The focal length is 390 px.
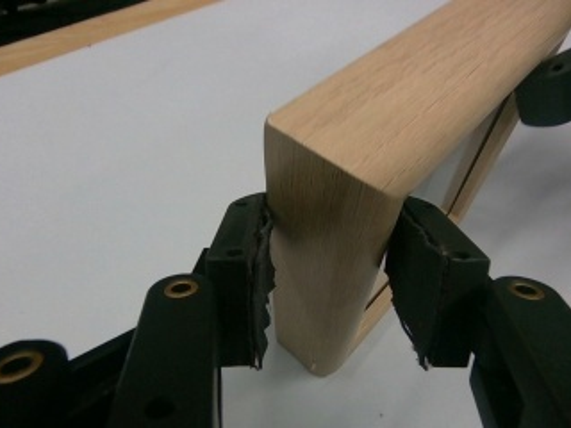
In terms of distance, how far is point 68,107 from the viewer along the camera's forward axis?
28.4cm

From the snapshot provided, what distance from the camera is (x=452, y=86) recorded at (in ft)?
0.285

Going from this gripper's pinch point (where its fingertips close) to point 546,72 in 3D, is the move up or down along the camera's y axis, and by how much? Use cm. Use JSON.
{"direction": "up", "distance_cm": 4.5}

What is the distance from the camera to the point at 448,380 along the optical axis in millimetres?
160

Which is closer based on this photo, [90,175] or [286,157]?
[286,157]

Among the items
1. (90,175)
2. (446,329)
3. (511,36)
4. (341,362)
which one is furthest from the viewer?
(90,175)

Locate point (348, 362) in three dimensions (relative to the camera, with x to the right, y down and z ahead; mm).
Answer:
(27, 64, 166)

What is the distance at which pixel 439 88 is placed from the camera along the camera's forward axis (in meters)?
0.086

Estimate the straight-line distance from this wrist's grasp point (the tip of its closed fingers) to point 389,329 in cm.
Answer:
8.9

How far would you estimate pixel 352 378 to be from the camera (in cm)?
16.2

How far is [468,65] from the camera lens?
3.68 inches

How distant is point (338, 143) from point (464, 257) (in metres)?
0.030

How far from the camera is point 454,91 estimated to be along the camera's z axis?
86 millimetres

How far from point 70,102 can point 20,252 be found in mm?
134

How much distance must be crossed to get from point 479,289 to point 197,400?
0.047 m

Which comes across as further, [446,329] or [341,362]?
[341,362]

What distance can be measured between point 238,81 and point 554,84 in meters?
0.230

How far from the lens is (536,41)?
0.106m

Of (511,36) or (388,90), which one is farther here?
(511,36)

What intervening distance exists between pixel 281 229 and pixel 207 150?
0.558 feet

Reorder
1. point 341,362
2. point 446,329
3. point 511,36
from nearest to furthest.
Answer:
point 446,329, point 511,36, point 341,362

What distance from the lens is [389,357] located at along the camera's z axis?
0.548ft

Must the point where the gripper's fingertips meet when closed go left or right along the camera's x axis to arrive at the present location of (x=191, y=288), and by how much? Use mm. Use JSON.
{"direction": "left", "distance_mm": 29}

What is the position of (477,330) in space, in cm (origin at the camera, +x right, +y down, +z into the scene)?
(3.3, 2.0, 6.5)

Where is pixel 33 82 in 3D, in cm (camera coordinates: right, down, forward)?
(-19.7, -10.2, 30.5)

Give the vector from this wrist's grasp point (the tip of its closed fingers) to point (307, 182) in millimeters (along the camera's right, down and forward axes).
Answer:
(-8, -8, -34)

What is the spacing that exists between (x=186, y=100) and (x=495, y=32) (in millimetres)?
227
